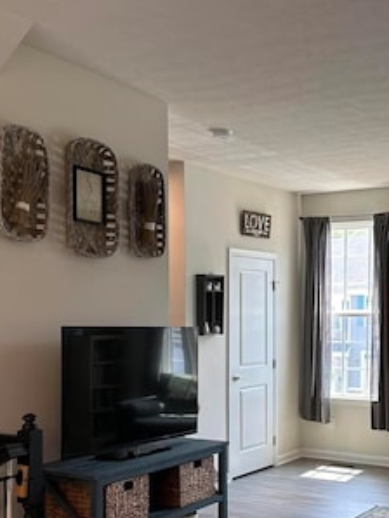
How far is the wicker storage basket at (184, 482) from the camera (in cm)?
406.2
